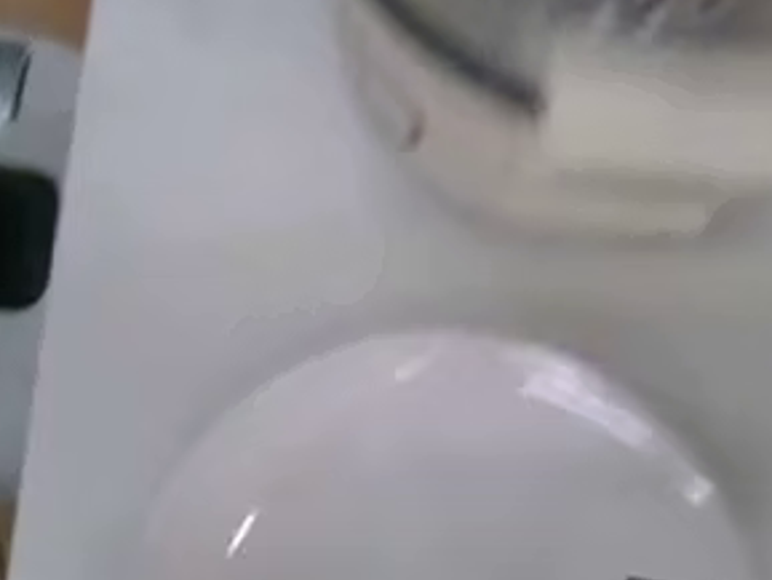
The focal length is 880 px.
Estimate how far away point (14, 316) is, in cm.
97.6
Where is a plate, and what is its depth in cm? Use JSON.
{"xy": [450, 498], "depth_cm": 45.2}
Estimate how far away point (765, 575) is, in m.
0.455
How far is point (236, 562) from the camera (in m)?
0.442
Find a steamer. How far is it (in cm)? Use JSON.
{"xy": [663, 6], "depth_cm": 26.9}
